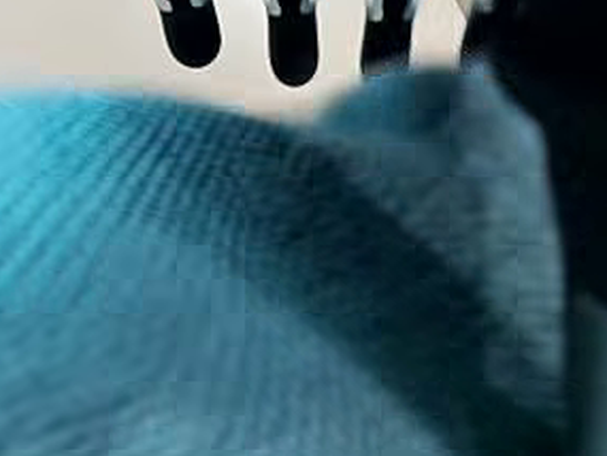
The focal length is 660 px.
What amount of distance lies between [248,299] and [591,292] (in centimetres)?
5.1

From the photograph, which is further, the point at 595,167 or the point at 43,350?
the point at 43,350

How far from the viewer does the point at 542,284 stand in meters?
0.104

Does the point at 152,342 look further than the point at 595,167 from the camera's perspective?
Yes

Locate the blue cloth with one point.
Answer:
(20, 378)

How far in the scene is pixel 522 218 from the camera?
0.112m

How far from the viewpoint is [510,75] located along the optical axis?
6.3 cm

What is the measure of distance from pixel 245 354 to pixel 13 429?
0.028 meters

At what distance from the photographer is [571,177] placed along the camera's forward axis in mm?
62

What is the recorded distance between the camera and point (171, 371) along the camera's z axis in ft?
0.305

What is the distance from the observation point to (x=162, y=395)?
9.0 cm

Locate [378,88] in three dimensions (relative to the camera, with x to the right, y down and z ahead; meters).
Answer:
(0.016, -0.031, 0.144)

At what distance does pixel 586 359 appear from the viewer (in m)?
0.072

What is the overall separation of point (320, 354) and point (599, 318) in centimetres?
4.2

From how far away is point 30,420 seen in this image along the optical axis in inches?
3.38

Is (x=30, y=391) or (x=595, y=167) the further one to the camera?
(x=30, y=391)

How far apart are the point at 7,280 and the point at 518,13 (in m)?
0.078

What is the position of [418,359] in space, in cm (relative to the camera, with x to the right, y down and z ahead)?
(1.7, 1.9, 9.9)
